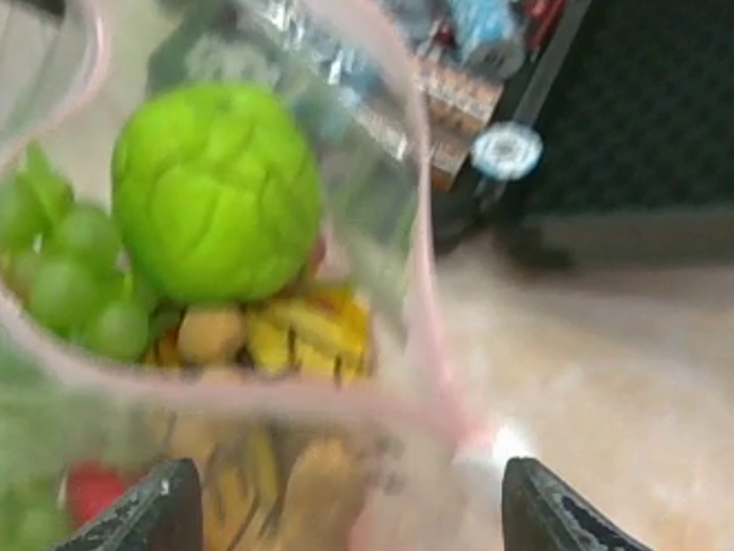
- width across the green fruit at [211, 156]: 6.1 cm
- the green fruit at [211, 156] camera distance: 27.0 cm
